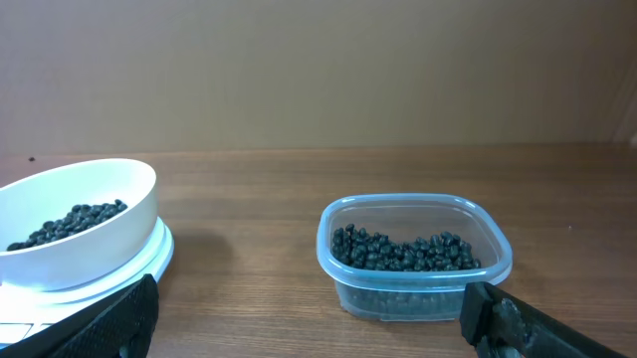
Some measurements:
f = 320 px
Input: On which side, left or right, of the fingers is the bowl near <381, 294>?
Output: My answer: right.
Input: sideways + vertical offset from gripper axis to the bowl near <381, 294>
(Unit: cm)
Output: The sideways and vertical offset from the gripper's axis to the bowl near <381, 294> is 5.4 cm right and 12.8 cm down.
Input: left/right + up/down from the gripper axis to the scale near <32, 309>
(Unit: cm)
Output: The gripper should go 25.8 cm left and 15.9 cm down.
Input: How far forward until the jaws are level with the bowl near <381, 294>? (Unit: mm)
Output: Approximately 132 mm.
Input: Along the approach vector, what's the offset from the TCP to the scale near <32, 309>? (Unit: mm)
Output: 142 mm from the fingertips.
